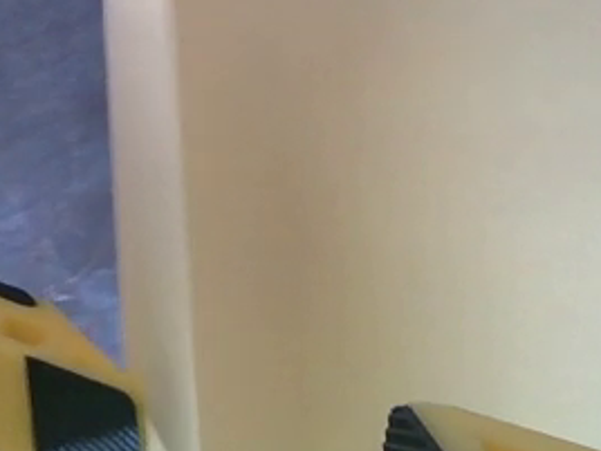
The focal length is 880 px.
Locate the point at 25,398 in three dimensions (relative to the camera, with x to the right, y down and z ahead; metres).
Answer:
(-0.050, 0.031, 0.158)

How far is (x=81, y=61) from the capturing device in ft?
0.833

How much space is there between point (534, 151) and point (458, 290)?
3.1 cm

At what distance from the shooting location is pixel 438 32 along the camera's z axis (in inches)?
6.91

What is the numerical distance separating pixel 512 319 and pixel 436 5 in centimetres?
6.1

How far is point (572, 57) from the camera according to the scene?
159 mm

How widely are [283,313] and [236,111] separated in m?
0.049

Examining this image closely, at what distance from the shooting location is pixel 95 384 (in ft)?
0.517

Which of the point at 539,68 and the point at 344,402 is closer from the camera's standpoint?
the point at 539,68

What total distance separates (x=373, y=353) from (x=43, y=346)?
7.0 cm

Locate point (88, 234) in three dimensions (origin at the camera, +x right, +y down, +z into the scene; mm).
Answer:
(-63, 3, 257)

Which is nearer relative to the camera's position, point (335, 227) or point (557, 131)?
point (557, 131)

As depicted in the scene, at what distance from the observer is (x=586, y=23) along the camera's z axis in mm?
157

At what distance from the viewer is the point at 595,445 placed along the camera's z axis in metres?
0.165

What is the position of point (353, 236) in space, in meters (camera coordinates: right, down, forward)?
(0.011, 0.002, 0.194)

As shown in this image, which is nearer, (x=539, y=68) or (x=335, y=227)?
(x=539, y=68)

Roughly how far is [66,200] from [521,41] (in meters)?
0.152

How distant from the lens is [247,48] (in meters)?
0.209

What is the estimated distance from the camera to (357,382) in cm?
19.7

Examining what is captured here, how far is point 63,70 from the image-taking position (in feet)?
0.851

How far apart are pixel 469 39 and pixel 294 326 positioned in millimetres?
76
